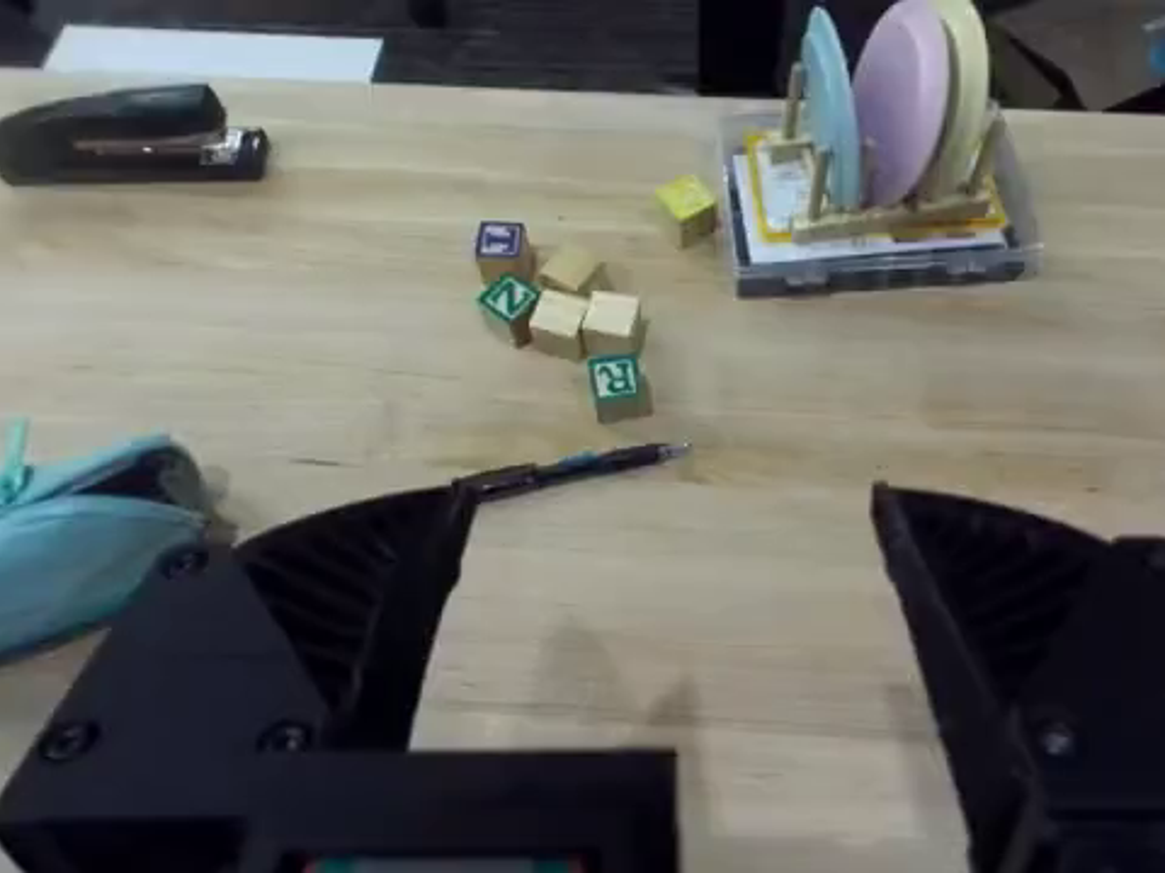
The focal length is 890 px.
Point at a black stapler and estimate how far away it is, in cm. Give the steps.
Location: (139, 134)
Opposite edges: (128, 91), (130, 181)
Apparent span = √((130 - 128)² + (181 - 91)²) = 90 px
Physical span ≈ 6.4 cm
Distance = focal length × physical span / apparent span = 890 × 6.4 / 90 = 63.3 cm
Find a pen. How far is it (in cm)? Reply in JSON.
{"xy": [501, 483], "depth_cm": 51.6}
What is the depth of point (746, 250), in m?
0.558
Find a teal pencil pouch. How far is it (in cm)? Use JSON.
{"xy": [15, 556], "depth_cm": 42.5}
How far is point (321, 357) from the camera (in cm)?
56.6
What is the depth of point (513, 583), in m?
0.497
